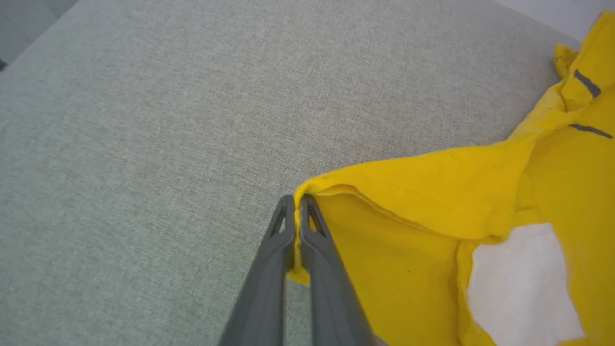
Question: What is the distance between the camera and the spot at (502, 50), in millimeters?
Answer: 197 millimeters or so.

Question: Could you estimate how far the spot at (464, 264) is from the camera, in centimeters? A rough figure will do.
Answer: The spot at (464, 264) sits about 11 centimeters away.

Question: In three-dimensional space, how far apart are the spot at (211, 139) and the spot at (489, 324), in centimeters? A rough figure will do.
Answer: Approximately 17 centimeters.

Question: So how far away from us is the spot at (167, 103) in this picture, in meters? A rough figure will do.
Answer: Estimated at 0.15 meters.

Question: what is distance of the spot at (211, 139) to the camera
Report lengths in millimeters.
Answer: The spot at (211, 139) sits about 138 millimeters away.

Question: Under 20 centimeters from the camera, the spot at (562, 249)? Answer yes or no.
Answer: yes

